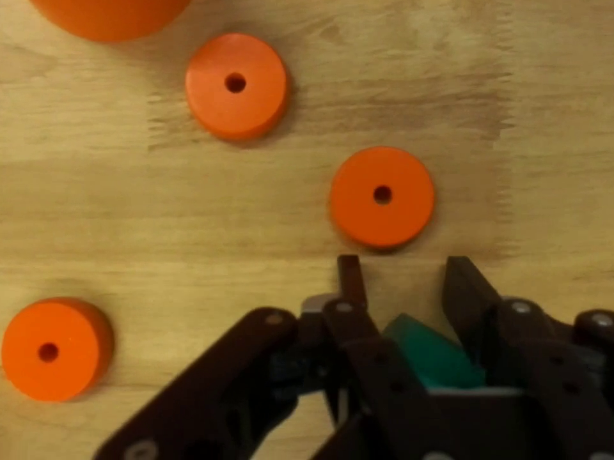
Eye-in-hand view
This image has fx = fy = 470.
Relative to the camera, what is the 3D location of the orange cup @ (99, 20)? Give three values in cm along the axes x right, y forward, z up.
(-7.5, 16.1, 7.3)
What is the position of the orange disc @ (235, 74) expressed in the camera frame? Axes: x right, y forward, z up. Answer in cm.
(-2.9, 16.6, 5.6)
